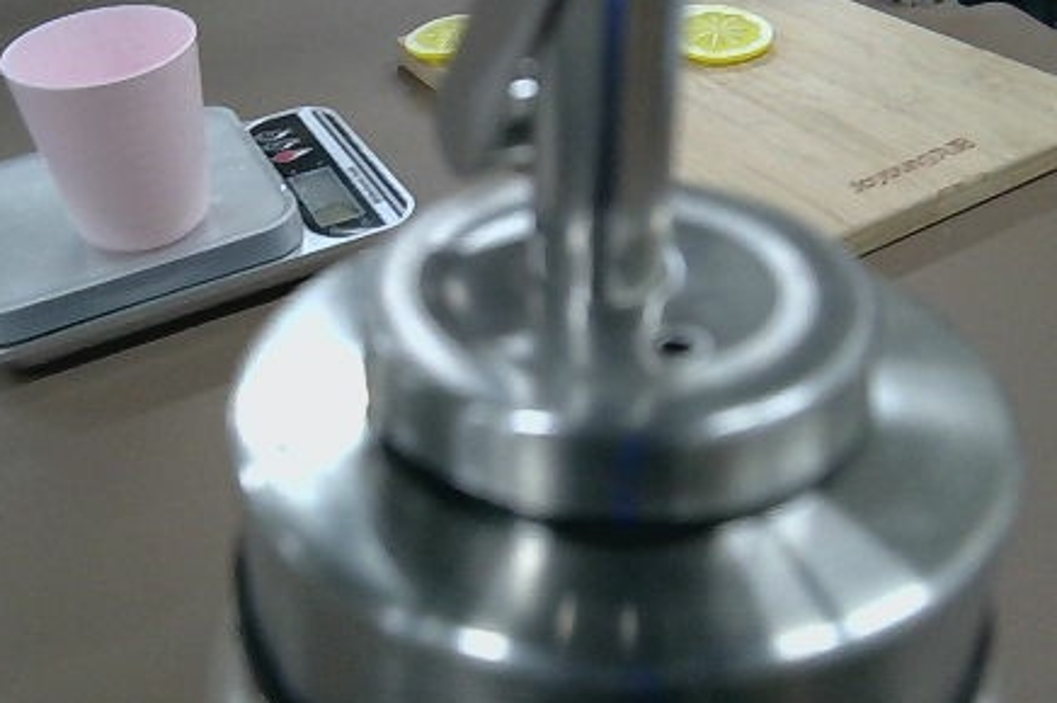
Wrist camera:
[request] How far away from the viewer does the cup seen at (151, 195) sit (cm)? Number only.
[reply] 45.3
[request] Estimate the cup seen at (151, 195)'s real width, not how big it looks in the image. Report lengths in cm. Number only.
[reply] 6.7
[request] I'm curious how long the cup seen at (151, 195) is. Report lengths in cm. Number only.
[reply] 10.3
